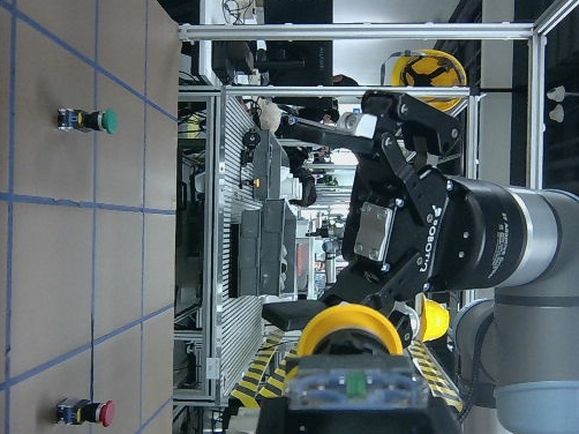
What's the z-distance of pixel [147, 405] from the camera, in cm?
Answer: Around 111.6 cm
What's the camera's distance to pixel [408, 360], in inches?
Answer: Around 5.8 in
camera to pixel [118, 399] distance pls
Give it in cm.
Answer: Around 99.9 cm
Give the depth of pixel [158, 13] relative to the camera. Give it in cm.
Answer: Around 121.0 cm
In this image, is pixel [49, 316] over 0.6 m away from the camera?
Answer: Yes
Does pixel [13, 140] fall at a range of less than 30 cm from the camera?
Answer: No
